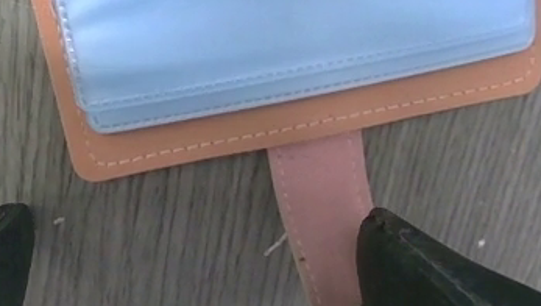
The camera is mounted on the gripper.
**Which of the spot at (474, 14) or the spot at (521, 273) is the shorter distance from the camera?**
The spot at (474, 14).

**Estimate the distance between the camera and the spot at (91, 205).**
About 0.150 m.

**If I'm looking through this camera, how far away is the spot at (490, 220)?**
About 0.170 m.

